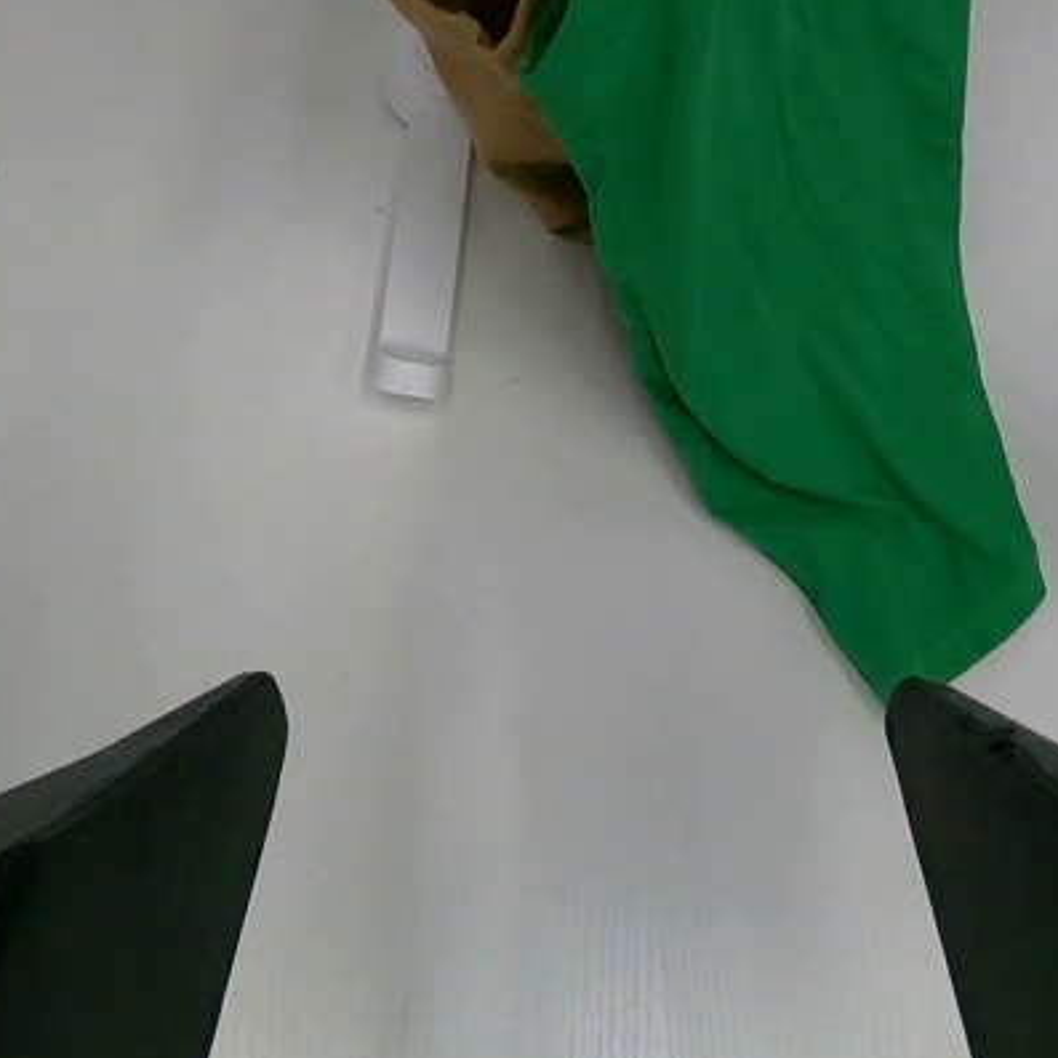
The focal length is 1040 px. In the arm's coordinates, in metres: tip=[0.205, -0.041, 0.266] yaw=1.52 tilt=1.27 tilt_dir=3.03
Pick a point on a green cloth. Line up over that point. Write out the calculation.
Green cloth: pixel (750, 86)
Spot straight below the gripper: (457, 893)
Error right in the image ≈ 0.076 m
Error up in the image ≈ 0.266 m
Image right, in the arm's axes = (cos(yaw), sin(yaw)) = (cos(1.52), sin(1.52)) = (0.051, 0.999)
Image up, in the arm's axes = (-sin(yaw), cos(yaw)) = (-0.999, 0.051)
Move = error right × image right + error up × image up = 0.076 × (0.051, 0.999) + 0.266 × (-0.999, 0.051) = (-0.262, 0.089) m
Target = tip + move = (0.205, -0.041) + (-0.262, 0.089) = (-0.057, 0.048) m
Distance to move = √((-0.262)² + 0.089²) = 0.277 m
Lined up already (within 0.02 m)? 0.277 ≥ 0.02, so no
